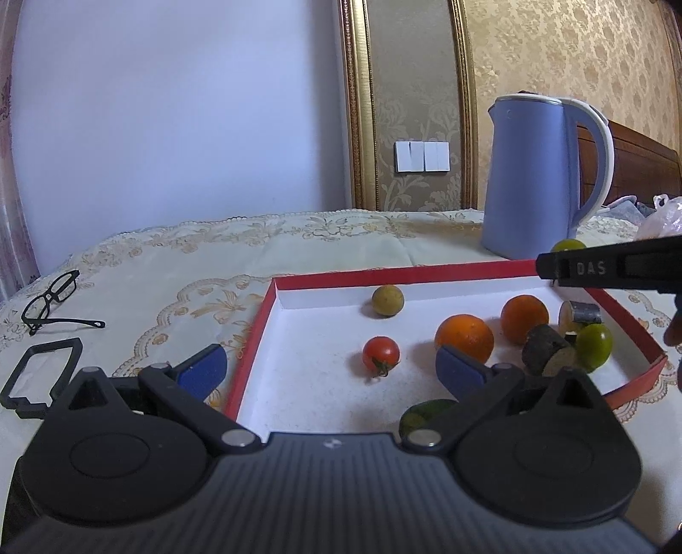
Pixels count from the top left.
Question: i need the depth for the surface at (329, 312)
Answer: Around 0.301 m.

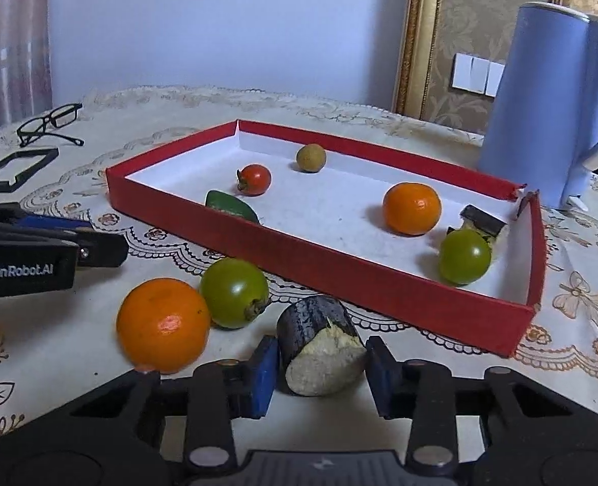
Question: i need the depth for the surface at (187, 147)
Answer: Around 0.356 m.

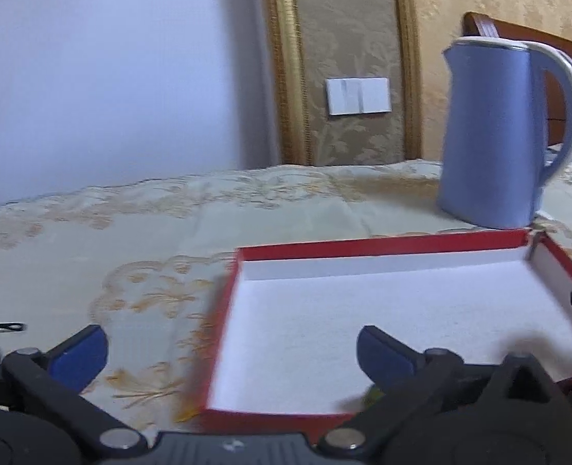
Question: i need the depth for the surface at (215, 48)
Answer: Around 0.858 m.

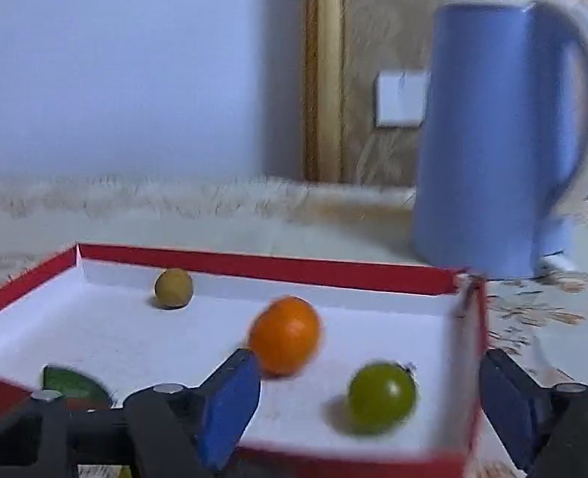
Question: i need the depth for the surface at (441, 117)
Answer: Around 0.442 m.

